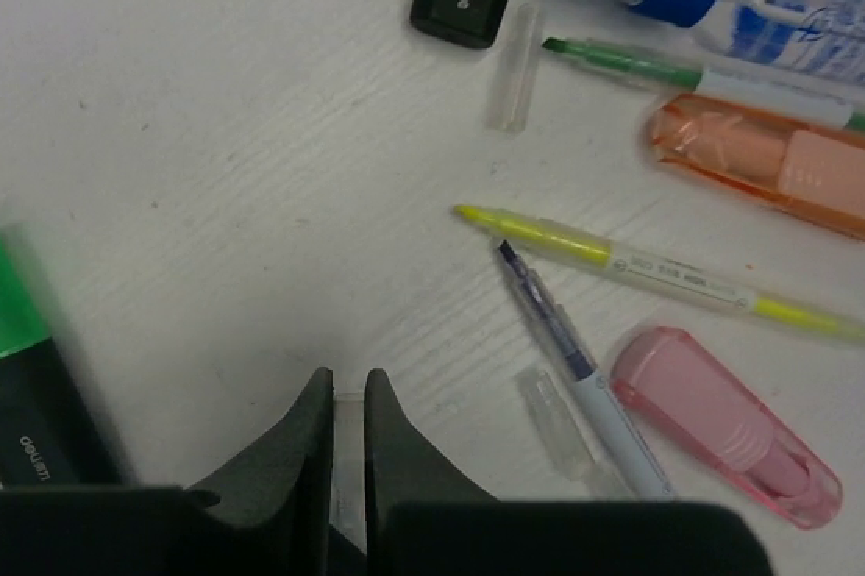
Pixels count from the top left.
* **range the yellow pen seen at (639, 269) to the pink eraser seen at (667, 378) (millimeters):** 32
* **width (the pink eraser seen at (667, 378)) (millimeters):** 25
